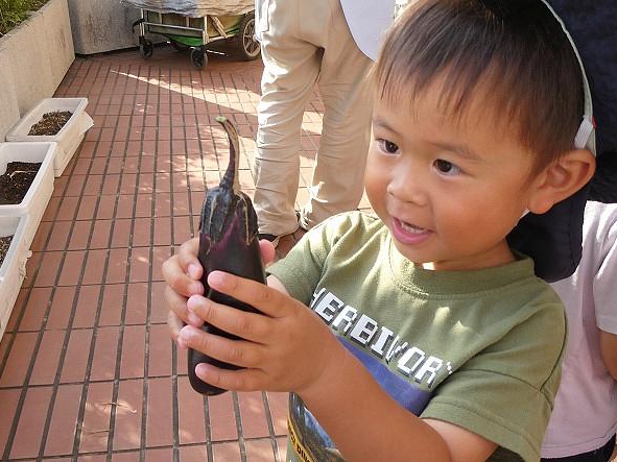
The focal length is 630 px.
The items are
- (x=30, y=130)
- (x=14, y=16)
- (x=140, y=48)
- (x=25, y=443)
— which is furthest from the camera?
(x=140, y=48)

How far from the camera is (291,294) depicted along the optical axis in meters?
1.34

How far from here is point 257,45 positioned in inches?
350

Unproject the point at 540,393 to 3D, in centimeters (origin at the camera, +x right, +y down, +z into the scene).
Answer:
(38, 27, 104)

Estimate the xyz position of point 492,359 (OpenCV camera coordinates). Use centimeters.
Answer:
(31, 21, 105)

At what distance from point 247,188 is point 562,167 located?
3.91 metres

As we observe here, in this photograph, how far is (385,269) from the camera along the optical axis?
1.26 meters

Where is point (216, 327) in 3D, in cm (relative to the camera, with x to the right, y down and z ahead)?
(-12, 12, 81)

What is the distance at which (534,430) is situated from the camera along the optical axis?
40.0 inches

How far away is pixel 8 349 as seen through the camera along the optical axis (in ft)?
10.1

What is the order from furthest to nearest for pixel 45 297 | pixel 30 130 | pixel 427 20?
1. pixel 30 130
2. pixel 45 297
3. pixel 427 20

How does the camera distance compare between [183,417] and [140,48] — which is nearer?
[183,417]

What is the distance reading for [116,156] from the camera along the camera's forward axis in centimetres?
540

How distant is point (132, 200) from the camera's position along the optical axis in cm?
463

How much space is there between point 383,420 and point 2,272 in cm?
274

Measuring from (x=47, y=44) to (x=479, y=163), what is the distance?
6.92 meters

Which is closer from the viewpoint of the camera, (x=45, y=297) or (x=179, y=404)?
(x=179, y=404)

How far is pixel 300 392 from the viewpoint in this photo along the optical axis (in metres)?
0.88

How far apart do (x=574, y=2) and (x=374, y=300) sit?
2.08 ft

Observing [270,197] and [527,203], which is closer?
[527,203]

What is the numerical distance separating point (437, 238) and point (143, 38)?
8288mm

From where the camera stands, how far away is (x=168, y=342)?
3181mm

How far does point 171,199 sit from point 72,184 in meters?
0.84
